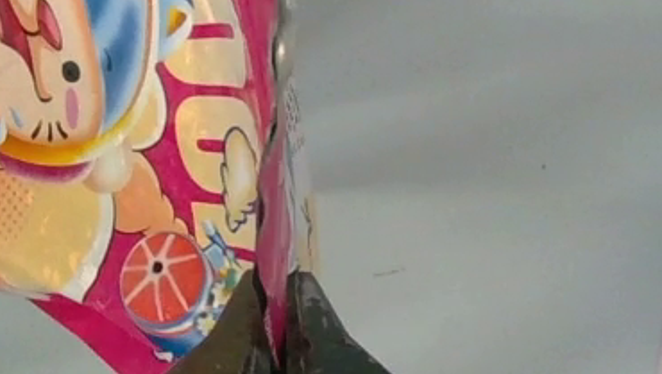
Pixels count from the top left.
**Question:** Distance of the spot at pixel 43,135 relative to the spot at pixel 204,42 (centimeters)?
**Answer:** 5.1 centimeters

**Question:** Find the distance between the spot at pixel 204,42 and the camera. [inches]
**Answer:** 5.6 inches

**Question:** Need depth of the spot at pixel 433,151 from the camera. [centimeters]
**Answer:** 51.3 centimeters

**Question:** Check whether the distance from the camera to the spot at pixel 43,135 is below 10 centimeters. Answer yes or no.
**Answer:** No

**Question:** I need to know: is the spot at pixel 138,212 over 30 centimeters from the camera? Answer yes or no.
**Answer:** No

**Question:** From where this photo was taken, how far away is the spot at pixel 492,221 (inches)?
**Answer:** 22.0 inches

